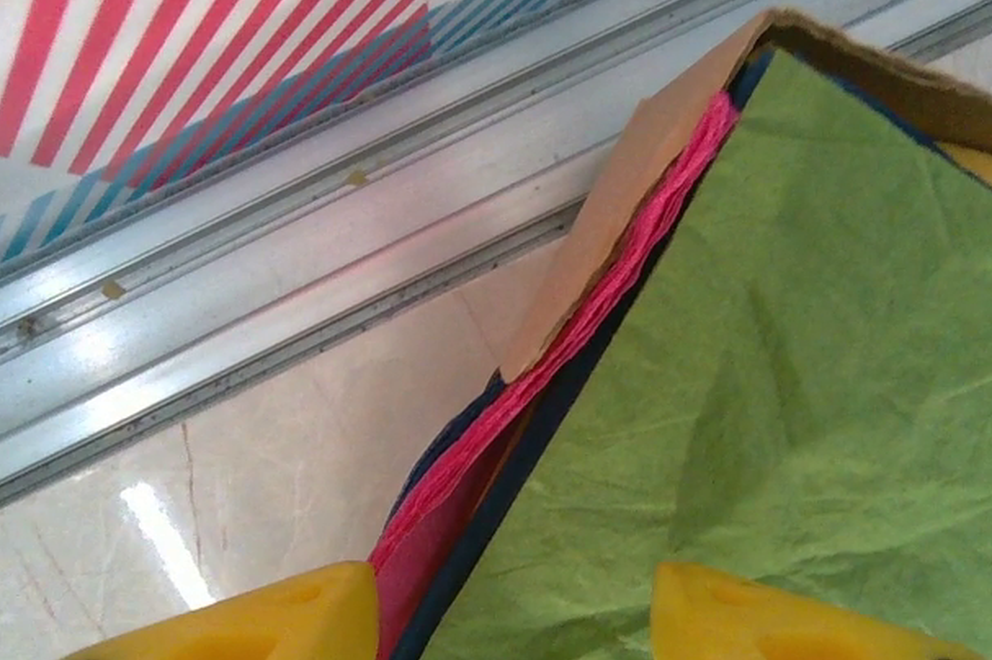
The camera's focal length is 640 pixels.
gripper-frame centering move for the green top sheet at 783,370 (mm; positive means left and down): (-38, -30)
